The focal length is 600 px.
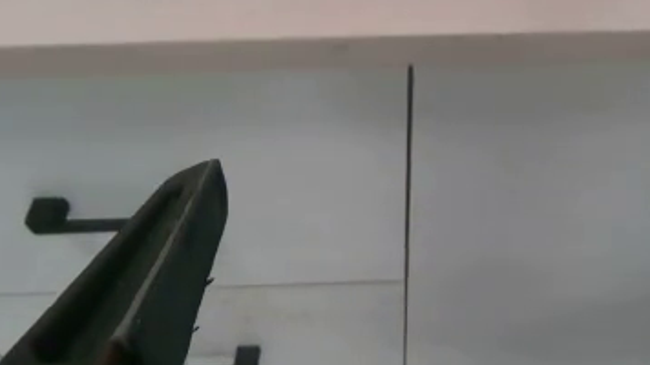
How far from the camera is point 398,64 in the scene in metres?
0.305

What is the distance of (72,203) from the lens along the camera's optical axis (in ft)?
1.405

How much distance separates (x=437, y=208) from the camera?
16.19 inches

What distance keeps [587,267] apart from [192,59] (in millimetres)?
344

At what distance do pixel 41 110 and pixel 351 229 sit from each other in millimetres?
207

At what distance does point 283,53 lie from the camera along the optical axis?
30.3cm

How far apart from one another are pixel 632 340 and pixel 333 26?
0.473 m

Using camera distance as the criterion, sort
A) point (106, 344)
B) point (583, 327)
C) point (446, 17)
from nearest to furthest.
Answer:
point (106, 344) → point (446, 17) → point (583, 327)

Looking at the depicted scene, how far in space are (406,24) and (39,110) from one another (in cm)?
21.1

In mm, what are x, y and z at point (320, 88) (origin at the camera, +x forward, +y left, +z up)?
(330, 2, 51)

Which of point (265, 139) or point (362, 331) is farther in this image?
point (362, 331)

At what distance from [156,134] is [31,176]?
0.324 feet

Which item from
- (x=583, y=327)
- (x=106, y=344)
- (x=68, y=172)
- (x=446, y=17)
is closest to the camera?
(x=106, y=344)

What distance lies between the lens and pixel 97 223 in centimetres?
42.7

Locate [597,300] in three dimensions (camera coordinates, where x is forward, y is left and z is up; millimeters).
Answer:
(506, -245, -106)

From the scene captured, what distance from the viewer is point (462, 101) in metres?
0.331

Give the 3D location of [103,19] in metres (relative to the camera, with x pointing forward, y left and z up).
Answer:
(0.310, 0.106, 0.079)

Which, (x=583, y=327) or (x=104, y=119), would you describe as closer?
(x=104, y=119)

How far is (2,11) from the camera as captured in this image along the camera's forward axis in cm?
31.9

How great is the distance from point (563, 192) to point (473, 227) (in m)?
0.069

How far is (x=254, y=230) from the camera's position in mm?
444

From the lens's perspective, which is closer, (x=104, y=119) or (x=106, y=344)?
(x=106, y=344)

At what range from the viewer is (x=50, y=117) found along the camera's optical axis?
36.1 centimetres
